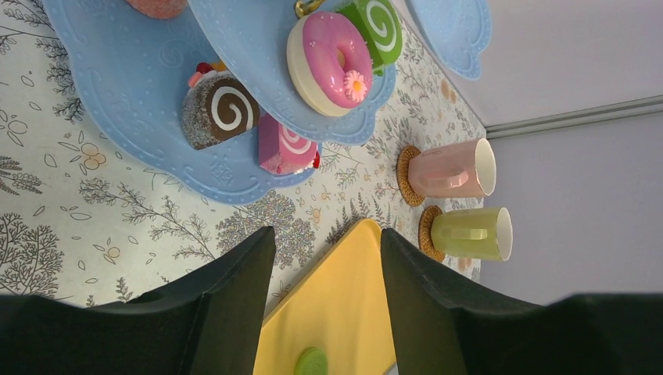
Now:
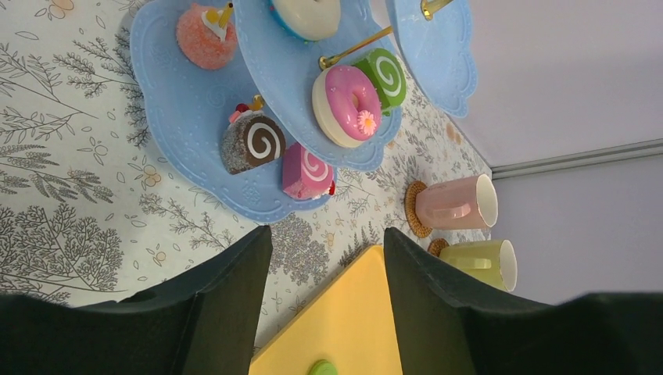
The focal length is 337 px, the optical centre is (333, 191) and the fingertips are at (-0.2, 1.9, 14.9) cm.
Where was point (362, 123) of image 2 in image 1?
[350, 86]
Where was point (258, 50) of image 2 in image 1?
out of view
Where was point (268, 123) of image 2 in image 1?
[236, 86]
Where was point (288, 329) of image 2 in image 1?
[272, 317]
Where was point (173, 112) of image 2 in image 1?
[114, 76]
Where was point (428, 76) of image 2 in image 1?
[435, 26]
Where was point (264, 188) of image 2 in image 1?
[237, 164]
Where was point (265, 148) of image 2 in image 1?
[234, 118]
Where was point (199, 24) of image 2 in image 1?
out of view
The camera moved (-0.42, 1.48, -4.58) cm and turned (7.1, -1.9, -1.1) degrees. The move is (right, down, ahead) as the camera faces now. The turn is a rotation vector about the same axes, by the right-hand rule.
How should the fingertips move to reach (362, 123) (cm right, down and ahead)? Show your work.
In image 1: (350, 86)
Lens distortion: small
Without the rotation = (350, 86) rotated by (-7.1, 1.9, 1.1) degrees = (362, 131)
Disparity in y = 131 − 123 = 8 px, too small to triangulate
Depth by eye ≈ 26.8 cm
Right of the camera = (x − centre x) × depth / focal length = (362 − 333) × 26.8 / 337 = 2.3 cm
Down from the camera = (y − centre y) × depth / focal length = (123 − 191) × 26.8 / 337 = -5.4 cm
From the fingertips = (right, down, depth) − fingertips = (2.3, -5.4, 26.8) − (-0.2, 1.9, 14.9) = (2.5, -7.3, 11.9) cm
Between the fingers? no
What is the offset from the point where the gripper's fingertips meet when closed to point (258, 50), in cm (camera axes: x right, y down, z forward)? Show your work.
In image 1: out of view, so can't triangulate
Depth by eye ≈ 24.1 cm
Right of the camera = (x − centre x) × depth / focal length = (258 − 333) × 24.1 / 337 = -5.4 cm
Down from the camera = (y − centre y) × depth / focal length = (50 − 191) × 24.1 / 337 = -10.1 cm
From the fingertips = (right, down, depth) − fingertips = (-5.4, -10.1, 24.1) − (-0.2, 1.9, 14.9) = (-5.2, -12.0, 9.2) cm
Between the fingers? no
